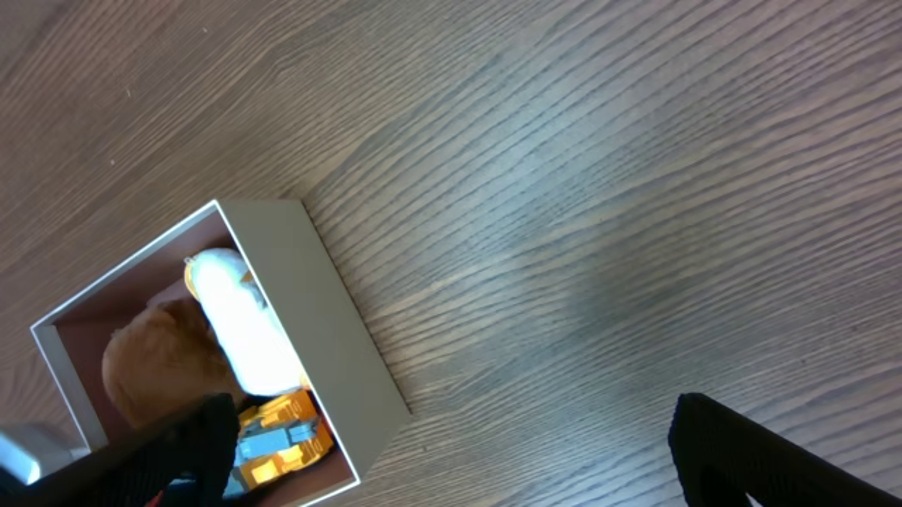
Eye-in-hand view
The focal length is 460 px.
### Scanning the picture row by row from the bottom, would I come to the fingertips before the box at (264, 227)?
Yes.

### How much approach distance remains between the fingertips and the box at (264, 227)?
Looking down the gripper's axis, the fingertips are behind the box by 8.3 in.

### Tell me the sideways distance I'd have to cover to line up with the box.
The side offset from the fingertips to the box works out to 4.8 in left.

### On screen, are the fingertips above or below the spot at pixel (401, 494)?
In the photo, the fingertips are above the spot at pixel (401, 494).

